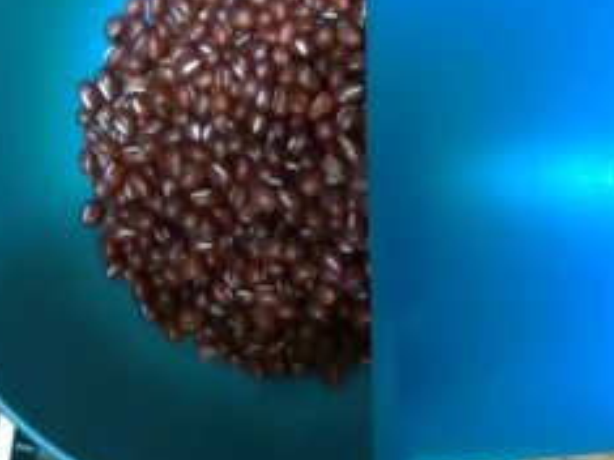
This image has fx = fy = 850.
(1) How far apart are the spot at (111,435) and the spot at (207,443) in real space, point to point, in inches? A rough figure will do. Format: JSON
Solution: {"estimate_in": 1}
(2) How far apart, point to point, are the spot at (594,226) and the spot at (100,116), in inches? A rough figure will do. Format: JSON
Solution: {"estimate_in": 7}
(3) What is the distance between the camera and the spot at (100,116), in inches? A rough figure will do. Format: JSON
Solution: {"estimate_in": 9}
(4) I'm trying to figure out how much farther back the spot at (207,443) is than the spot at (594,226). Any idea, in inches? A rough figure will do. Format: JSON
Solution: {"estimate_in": 5}
